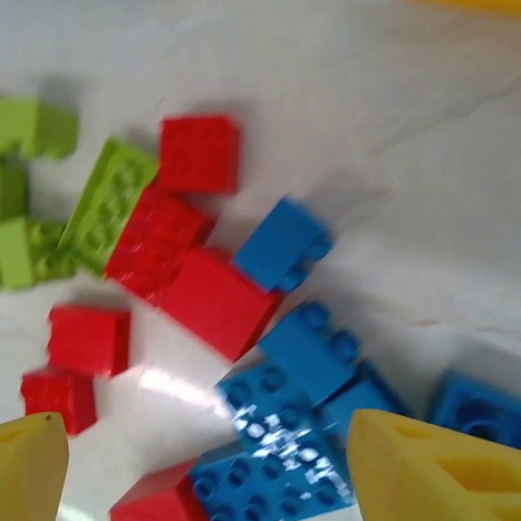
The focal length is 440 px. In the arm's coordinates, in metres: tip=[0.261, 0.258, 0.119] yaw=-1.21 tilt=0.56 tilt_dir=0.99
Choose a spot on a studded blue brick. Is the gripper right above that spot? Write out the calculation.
Studded blue brick: pixel (289, 240)
Where the gripper would land: (276, 359)
Offset right in the image ≈ 0.006 m
Offset up in the image ≈ 0.045 m
Image right, in the arm's axes = (cos(yaw), sin(yaw)) = (cos(-1.21), sin(-1.21)) = (0.353, -0.936)
Image up, in the arm's axes = (-sin(yaw), cos(yaw)) = (0.936, 0.353)
Move = offset right × image right + offset up × image up = 0.006 × (0.353, -0.936) + 0.045 × (0.936, 0.353) = (0.044, 0.010) m
Goal = tip + move = (0.261, 0.258) + (0.044, 0.010) = (0.305, 0.268) m
Distance to move = √(0.044² + 0.010²) = 0.045 m
Lined up (within 0.02 m)? 0.045 ≥ 0.02, so no
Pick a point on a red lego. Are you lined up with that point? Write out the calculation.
Red lego: pixel (198, 144)
Where the gripper would land: (276, 359)
Offset right in the image ≈ -0.034 m
Offset up in the image ≈ 0.086 m
Image right, in the arm's axes = (cos(yaw), sin(yaw)) = (cos(-1.21), sin(-1.21)) = (0.353, -0.936)
Image up, in the arm's axes = (-sin(yaw), cos(yaw)) = (0.936, 0.353)
Move = offset right × image right + offset up × image up = -0.034 × (0.353, -0.936) + 0.086 × (0.936, 0.353) = (0.068, 0.062) m
Goal = tip + move = (0.261, 0.258) + (0.068, 0.062) = (0.329, 0.320) m
Distance to move = √(0.068² + 0.062²) = 0.092 m
Lined up (within 0.02 m)? 0.092 ≥ 0.02, so no
